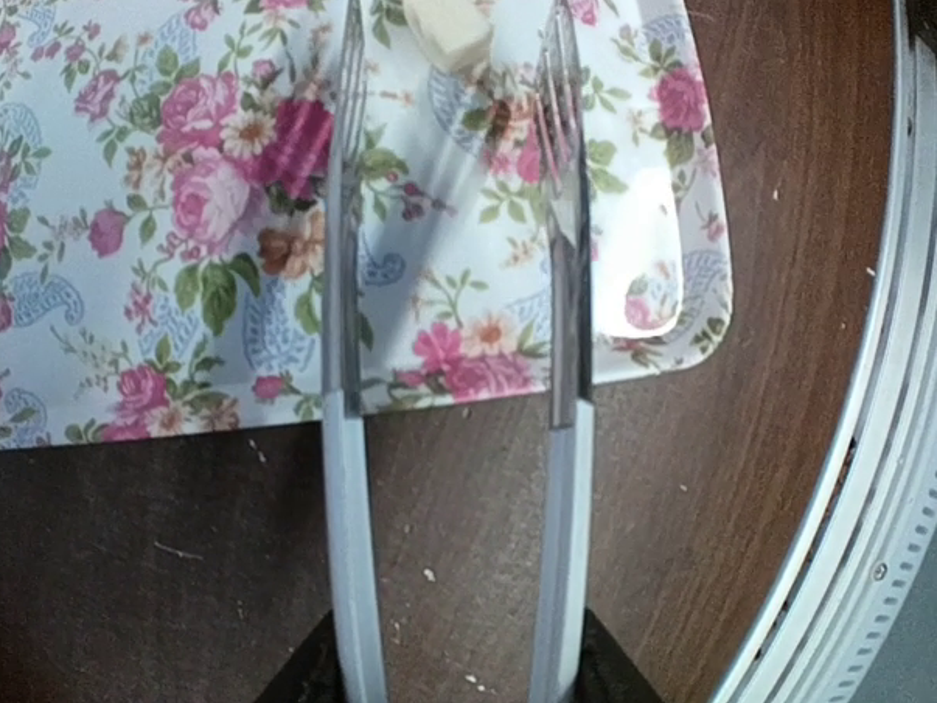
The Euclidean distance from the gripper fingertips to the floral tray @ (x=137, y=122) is 17 cm.
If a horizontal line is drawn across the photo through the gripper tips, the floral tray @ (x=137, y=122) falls above it.
